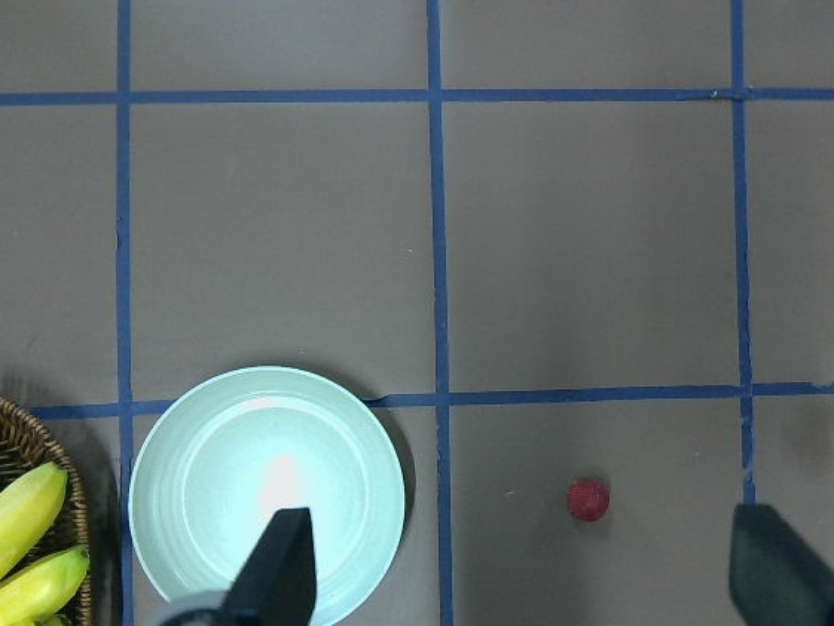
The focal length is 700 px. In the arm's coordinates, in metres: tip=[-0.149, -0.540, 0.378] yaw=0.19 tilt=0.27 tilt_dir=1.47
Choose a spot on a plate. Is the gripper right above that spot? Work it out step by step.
Plate: pixel (262, 439)
Going straight down, the gripper lands at: (461, 431)
Offset right in the picture ≈ -0.148 m
Offset up in the picture ≈ -0.003 m
Picture right, in the arm's axes = (cos(yaw), sin(yaw)) = (cos(0.19), sin(0.19)) = (0.982, 0.189)
Picture up, in the arm's axes = (-sin(yaw), cos(yaw)) = (-0.189, 0.982)
Move = offset right × picture right + offset up × picture up = -0.148 × (0.982, 0.189) + (-0.003) × (-0.189, 0.982) = (-0.145, -0.031) m
New position = tip + move = (-0.149, -0.540) + (-0.145, -0.031) = (-0.294, -0.571) m
Length of the move = √((-0.145)² + (-0.031)²) = 0.148 m
Lined up (within 0.02 m)? 0.148 ≥ 0.02, so no
